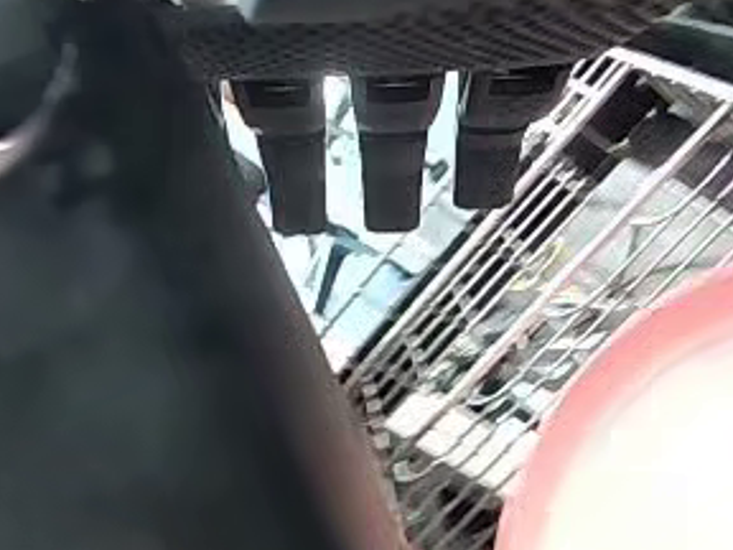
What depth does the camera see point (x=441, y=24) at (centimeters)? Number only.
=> 6.2
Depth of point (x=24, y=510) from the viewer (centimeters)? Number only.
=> 5.8
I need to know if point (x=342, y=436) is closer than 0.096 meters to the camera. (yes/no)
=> yes
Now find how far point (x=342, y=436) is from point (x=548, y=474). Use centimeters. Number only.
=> 27.4
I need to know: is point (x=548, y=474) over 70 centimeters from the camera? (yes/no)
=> no
